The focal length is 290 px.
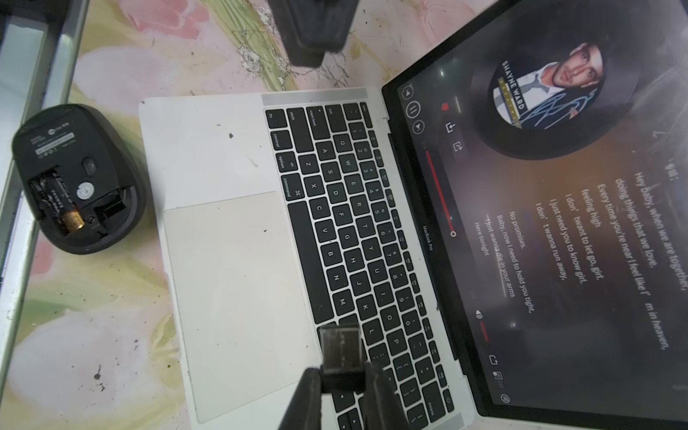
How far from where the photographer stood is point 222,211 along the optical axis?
8.93 inches

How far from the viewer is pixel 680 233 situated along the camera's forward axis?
0.566 ft

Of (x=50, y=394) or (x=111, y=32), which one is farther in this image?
(x=111, y=32)

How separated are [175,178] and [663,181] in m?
0.325

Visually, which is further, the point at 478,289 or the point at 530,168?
the point at 478,289

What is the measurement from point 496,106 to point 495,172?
0.048 metres

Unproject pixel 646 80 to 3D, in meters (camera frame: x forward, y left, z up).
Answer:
(0.177, -0.183, 0.076)

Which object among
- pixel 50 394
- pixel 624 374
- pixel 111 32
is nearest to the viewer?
pixel 50 394

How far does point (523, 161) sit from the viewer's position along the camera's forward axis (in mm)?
221

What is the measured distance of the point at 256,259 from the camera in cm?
22.7

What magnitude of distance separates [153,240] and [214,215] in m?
0.044

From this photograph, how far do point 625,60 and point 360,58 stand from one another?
0.214m

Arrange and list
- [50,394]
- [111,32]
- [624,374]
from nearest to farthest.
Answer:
[50,394], [624,374], [111,32]

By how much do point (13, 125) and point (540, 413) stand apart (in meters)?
0.431

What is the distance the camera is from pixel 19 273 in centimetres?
17.8

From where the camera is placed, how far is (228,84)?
0.834 feet

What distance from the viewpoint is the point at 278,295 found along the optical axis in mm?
224

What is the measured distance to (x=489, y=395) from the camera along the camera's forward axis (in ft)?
0.811

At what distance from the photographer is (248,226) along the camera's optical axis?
9.08 inches

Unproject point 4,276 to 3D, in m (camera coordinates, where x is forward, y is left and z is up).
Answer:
(0.176, 0.212, -0.036)

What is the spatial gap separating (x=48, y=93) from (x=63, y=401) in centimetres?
19.7

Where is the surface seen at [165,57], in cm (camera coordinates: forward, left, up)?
(24.0, 15.1, 12.4)
